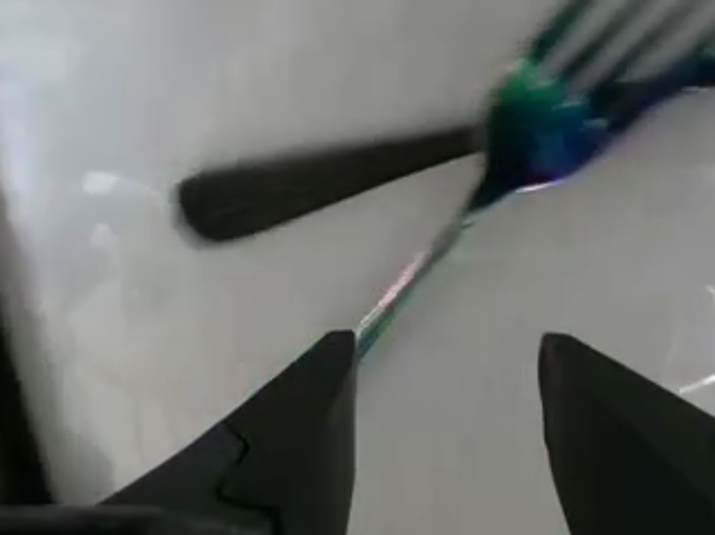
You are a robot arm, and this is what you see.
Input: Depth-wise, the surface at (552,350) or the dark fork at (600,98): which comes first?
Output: the surface at (552,350)
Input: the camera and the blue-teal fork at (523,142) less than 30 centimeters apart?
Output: yep
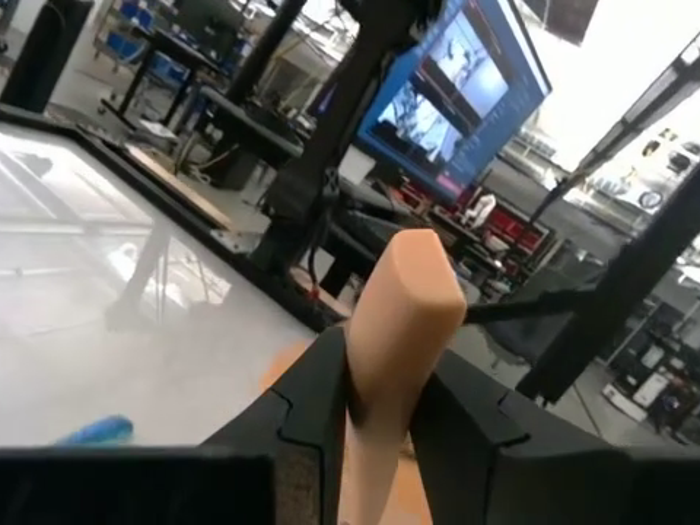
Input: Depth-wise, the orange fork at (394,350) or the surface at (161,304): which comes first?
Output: the orange fork at (394,350)
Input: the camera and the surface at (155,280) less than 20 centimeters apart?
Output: nope
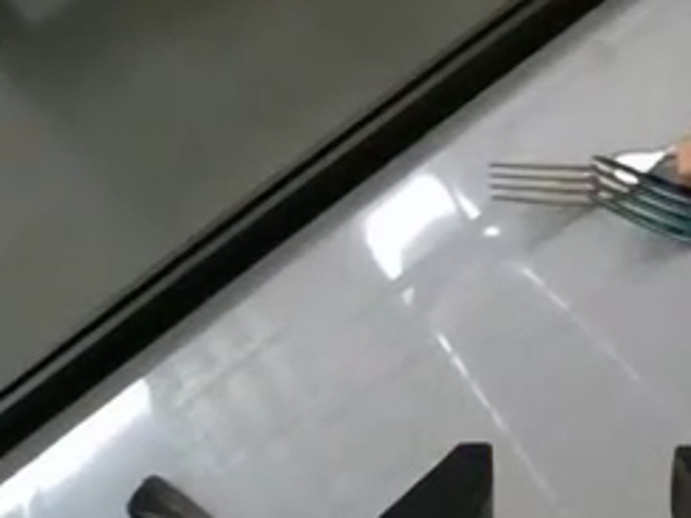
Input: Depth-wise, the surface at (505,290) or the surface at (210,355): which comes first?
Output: the surface at (505,290)
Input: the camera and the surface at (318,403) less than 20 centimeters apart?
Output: nope
